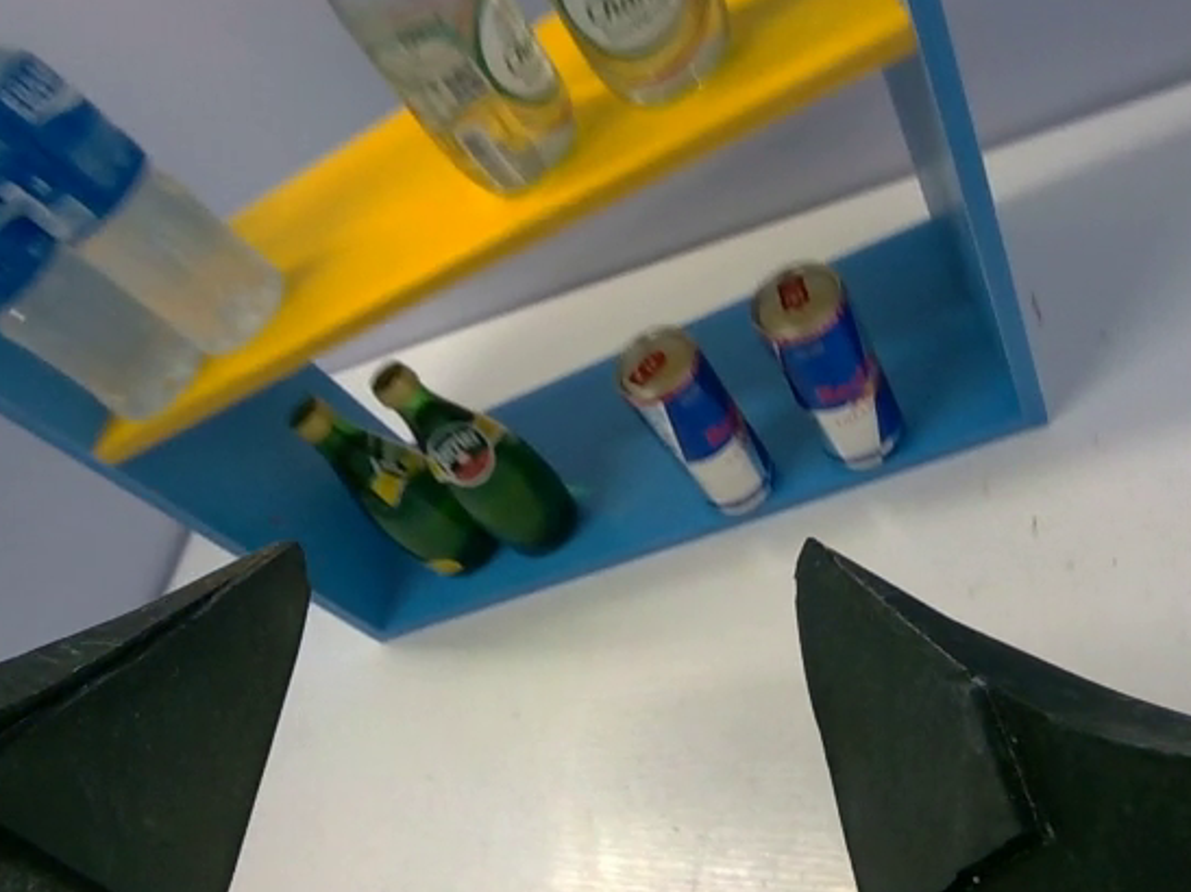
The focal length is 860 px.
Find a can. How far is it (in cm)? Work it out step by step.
Location: (669, 381)
Edge pixels: (665, 442), (732, 398)
Size in pixels = sqrt((732 - 665)**2 + (442 - 398)**2) = 80 px
True size ~ 4.7 cm
Depth = focal length * true size / size in pixels = 860 * 4.7 / 80 = 50.5 cm
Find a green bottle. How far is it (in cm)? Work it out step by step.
Location: (504, 484)
Edge pixels: (445, 482), (501, 427)
Size in pixels = sqrt((501 - 445)**2 + (482 - 427)**2) = 78 px
True size ~ 5.2 cm
Depth = focal length * true size / size in pixels = 860 * 5.2 / 78 = 57.3 cm
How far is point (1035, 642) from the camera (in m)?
0.438
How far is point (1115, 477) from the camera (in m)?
0.462
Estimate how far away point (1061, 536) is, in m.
0.460
